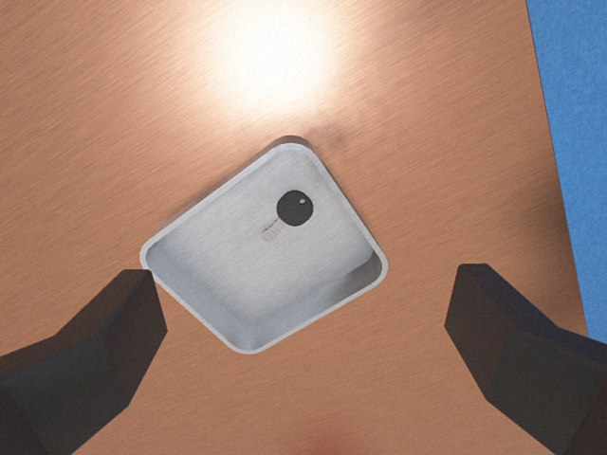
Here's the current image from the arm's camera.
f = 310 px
50 cm: is the tray at [255, 271] farther than that from the camera?

no

I want the depth gap: how far behind the surface at [414, 35] is the surface at [247, 231] (cm)?

~4.5 cm

Tell me which of the surface at [117, 446] and the surface at [358, 127] sits nearer to the lens.

the surface at [358, 127]

So how far away from us is the key at [289, 213] in this picture (cm)?

~22.0 cm

So how far away from us is the surface at [318, 88] in this picture (cm)?

~19.3 cm

